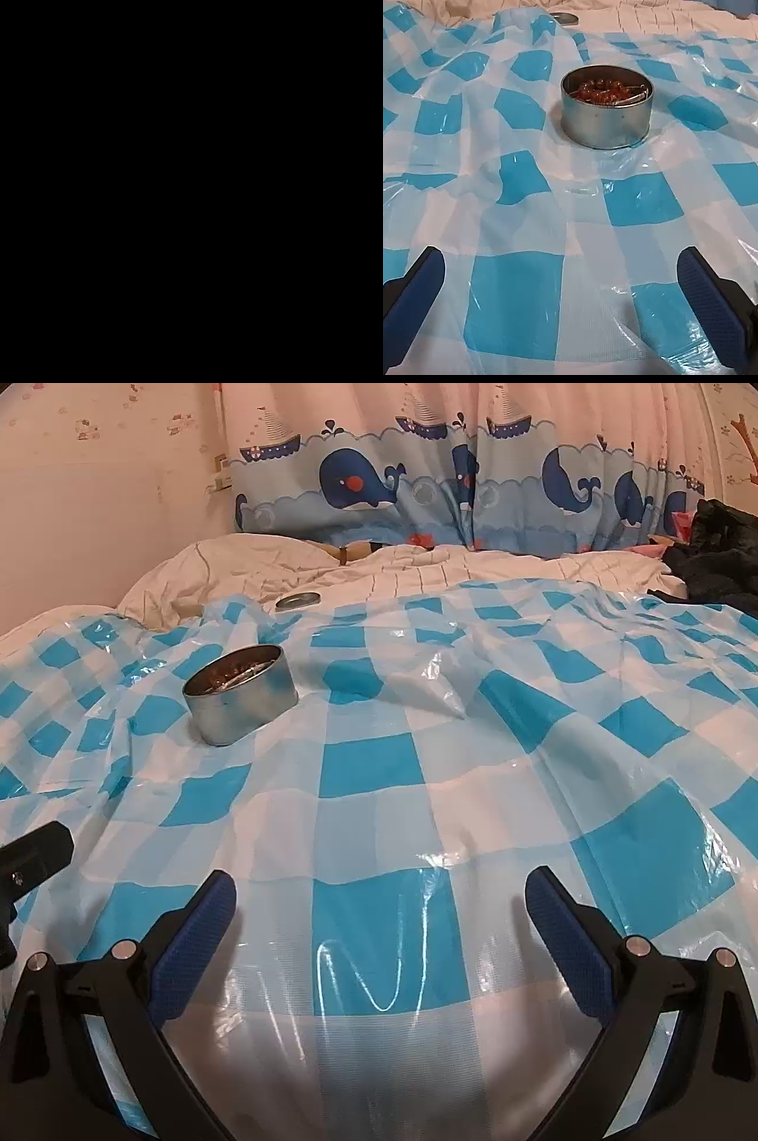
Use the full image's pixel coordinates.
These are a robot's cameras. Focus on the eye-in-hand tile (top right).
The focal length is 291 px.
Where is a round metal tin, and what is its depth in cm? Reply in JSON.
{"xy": [607, 117], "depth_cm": 26.1}
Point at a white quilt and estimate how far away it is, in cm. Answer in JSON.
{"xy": [656, 8], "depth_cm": 76.1}
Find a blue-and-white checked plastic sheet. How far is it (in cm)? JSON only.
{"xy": [514, 300], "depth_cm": 13.6}
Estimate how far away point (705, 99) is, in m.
0.30
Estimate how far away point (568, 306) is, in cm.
12.4
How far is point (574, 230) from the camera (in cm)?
18.9
